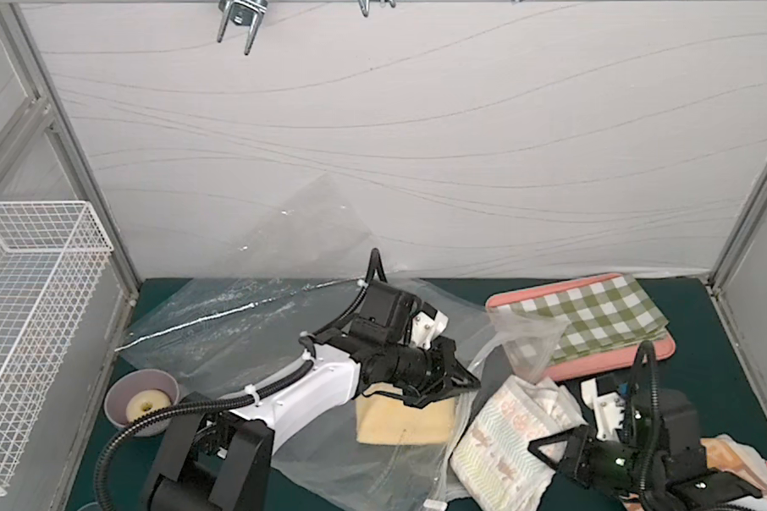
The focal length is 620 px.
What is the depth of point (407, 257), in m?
1.221
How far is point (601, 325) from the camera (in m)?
1.168
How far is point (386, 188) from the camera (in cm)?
110.9
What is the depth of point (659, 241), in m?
1.223
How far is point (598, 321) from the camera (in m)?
1.174
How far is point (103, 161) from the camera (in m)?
1.049
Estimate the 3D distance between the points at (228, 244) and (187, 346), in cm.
22.1
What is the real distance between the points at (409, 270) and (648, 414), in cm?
67.3
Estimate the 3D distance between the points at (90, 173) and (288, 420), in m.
0.733
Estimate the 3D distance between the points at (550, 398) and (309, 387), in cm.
38.0
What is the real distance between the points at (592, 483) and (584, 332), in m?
0.446
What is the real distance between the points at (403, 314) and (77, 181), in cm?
65.2
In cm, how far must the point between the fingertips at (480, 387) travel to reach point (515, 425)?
7.4
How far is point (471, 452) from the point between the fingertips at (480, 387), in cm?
10.0
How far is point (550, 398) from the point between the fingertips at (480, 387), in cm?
10.1
